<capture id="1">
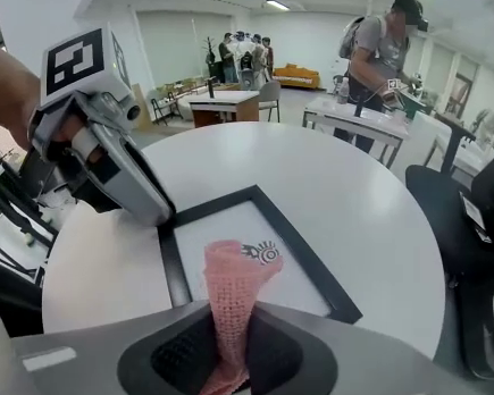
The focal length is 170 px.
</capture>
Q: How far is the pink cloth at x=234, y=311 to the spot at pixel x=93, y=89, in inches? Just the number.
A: 7.5
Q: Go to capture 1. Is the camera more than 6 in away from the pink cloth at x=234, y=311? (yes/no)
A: No.
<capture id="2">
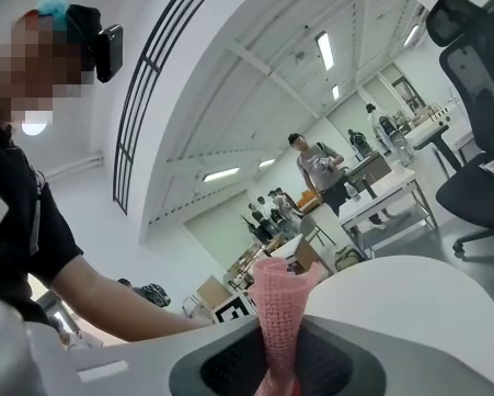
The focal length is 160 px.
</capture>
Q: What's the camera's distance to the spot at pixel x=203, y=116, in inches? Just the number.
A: 98.6
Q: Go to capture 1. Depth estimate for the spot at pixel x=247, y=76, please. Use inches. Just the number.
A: 141.8
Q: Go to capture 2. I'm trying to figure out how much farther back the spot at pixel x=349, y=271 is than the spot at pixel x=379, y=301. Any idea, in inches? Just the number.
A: 6.1
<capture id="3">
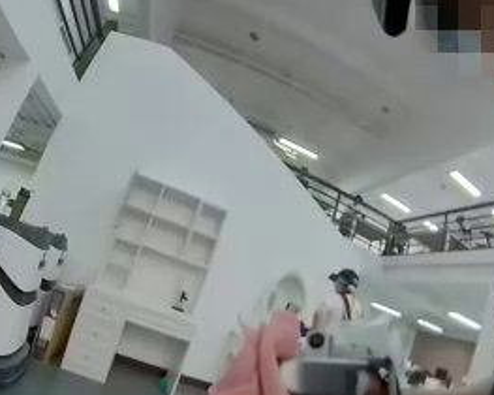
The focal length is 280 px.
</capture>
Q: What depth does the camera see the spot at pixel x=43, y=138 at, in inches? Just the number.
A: 169.7
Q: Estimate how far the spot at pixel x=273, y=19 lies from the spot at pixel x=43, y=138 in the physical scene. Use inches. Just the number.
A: 191.3
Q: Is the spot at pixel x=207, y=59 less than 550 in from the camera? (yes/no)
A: Yes.
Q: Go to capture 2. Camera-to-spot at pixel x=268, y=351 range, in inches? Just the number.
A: 2.8
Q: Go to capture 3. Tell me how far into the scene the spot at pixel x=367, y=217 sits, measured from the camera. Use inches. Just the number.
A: 275.8
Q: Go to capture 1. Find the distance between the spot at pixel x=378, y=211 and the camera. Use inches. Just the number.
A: 6.8
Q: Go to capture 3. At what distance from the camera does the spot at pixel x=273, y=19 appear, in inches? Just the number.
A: 217.7
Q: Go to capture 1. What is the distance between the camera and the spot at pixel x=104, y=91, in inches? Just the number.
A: 4.3
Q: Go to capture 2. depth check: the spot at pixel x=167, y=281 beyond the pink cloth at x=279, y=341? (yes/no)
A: Yes.
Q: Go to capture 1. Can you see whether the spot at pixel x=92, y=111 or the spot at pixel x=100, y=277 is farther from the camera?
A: spot at pixel x=100, y=277
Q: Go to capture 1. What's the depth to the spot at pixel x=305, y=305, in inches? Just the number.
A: 4.3
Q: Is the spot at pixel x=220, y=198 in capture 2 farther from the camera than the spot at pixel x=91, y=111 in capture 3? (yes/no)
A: Yes.
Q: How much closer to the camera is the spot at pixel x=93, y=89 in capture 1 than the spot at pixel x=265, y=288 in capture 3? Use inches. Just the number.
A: 130.6
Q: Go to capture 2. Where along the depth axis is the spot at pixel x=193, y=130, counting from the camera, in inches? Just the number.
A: 102.1
